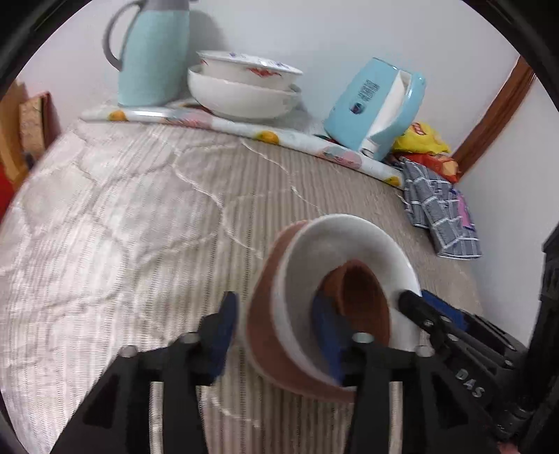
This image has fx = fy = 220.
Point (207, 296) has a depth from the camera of 165 mm.
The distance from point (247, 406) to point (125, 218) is 199 mm.
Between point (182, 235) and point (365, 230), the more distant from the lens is point (182, 235).
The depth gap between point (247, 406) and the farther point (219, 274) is 51 mm.
